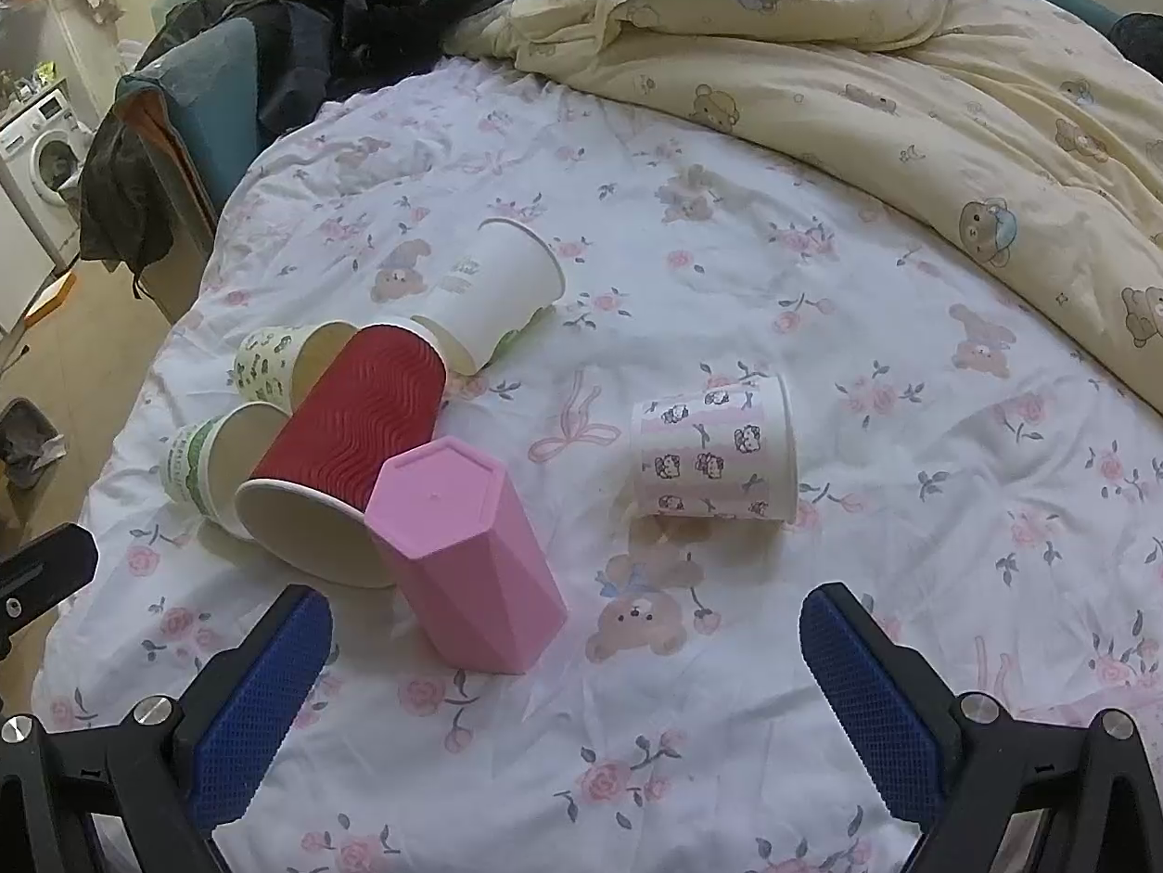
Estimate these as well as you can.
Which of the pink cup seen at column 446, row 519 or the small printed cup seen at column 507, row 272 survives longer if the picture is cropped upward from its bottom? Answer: the small printed cup
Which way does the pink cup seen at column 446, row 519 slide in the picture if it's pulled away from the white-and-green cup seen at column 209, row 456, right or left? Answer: right
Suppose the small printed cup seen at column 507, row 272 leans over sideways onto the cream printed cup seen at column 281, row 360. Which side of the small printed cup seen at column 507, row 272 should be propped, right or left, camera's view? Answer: left
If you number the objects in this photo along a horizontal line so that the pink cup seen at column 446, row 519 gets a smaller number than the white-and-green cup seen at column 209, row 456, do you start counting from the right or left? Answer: right
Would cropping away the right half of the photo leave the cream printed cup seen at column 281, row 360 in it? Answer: yes
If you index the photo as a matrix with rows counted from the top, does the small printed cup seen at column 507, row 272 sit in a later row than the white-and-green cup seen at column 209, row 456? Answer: no
